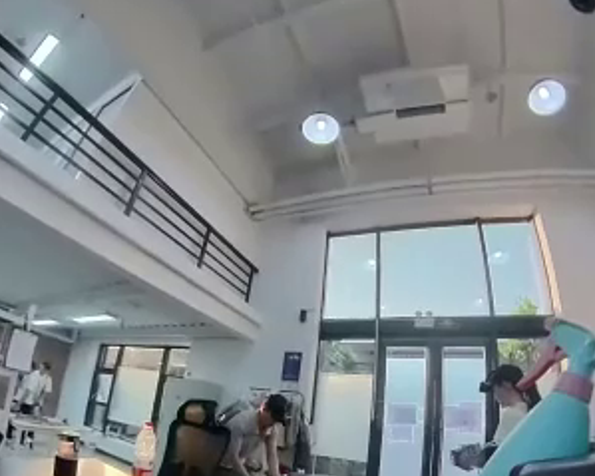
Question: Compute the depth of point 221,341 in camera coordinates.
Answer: 4.64 m

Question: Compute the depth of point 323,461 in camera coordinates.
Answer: 3.30 m

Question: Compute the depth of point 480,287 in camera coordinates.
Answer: 3.92 m

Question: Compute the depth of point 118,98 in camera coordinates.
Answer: 3.58 m

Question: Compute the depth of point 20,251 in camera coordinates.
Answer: 2.78 m

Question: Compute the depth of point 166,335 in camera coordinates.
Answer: 5.27 m

